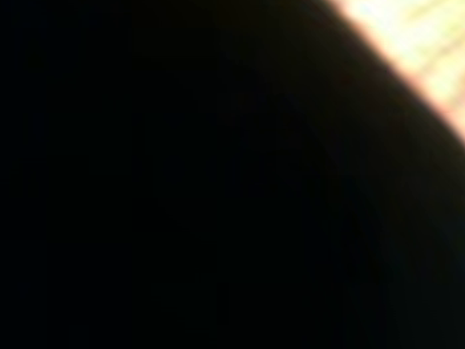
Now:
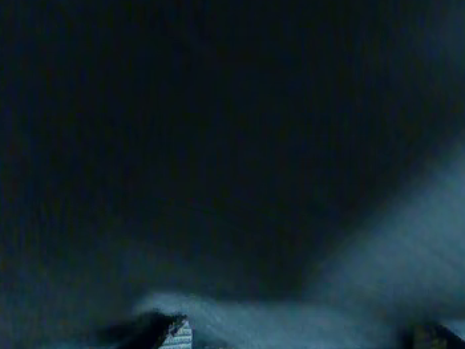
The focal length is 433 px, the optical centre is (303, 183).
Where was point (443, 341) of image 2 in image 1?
on the gripper
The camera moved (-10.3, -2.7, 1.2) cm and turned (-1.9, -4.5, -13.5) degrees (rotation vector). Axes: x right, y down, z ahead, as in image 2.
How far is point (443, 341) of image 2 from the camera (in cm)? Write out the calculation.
Same point in image 1: it moves with the camera, so can't triangulate
Depth by eye: about 7.8 cm
